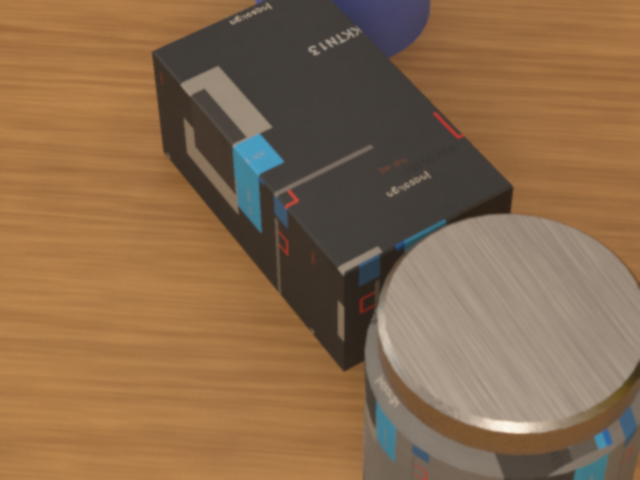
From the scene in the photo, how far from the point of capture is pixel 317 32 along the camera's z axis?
68.0 centimetres

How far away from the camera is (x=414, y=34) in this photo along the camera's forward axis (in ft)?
2.480

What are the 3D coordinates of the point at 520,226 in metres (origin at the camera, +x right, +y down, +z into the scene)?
(0.060, -0.004, 0.532)

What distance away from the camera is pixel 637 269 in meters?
0.678

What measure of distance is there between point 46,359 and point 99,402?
0.029 meters

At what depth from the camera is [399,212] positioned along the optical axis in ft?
2.039

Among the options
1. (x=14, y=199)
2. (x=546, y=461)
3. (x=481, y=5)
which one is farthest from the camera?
(x=481, y=5)

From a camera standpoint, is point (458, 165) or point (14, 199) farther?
point (14, 199)

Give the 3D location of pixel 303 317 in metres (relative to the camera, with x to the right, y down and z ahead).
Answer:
(-0.006, 0.029, 0.660)

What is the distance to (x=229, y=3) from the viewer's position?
0.775 metres

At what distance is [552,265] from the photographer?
1.712 ft

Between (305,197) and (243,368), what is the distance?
7.0 cm

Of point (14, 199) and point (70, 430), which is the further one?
point (14, 199)

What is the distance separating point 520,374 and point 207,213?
0.754ft

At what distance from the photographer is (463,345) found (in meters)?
0.504

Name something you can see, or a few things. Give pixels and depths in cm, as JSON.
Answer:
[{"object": "box", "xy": [316, 157], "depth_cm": 63.8}]

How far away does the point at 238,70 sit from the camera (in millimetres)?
667

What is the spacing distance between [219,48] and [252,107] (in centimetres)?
3.4
